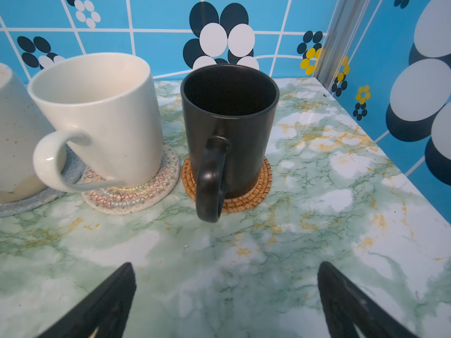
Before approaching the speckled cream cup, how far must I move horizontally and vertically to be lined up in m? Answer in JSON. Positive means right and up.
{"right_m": -0.170, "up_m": 0.045}
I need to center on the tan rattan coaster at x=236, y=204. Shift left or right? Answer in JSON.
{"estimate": "right"}
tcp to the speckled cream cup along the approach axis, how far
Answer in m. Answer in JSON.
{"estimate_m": 0.081}
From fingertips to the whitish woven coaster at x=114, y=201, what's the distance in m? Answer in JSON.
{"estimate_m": 0.149}
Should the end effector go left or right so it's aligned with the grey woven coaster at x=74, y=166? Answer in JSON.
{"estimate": "left"}
